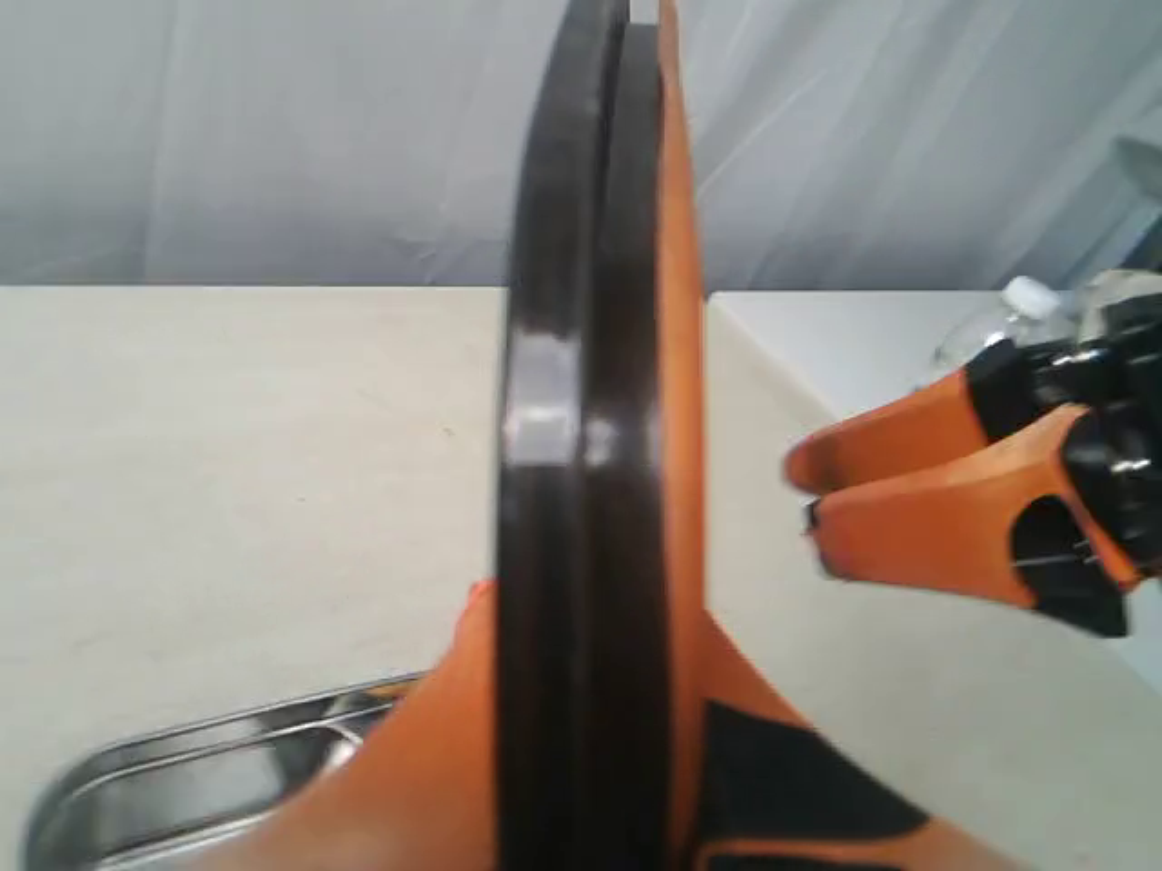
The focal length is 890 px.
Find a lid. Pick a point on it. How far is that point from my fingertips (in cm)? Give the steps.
Where the fingertips would meet: pixel (591, 633), depth ≈ 12.0 cm
Lid: pixel (1026, 294), depth ≈ 81.1 cm
Forward = object depth − fingertip depth = 81.1 − 12.0 = 69.1 cm
Right of the fingertips ≈ 40.1 cm
Down from the fingertips ≈ -12.2 cm
Total distance = √(forward² + right² + down²) = √(69.1² + 40.1² + (-12.2)²) = 80.8 cm
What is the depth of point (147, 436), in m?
0.52
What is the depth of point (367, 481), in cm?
56.4
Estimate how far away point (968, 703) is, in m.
0.65
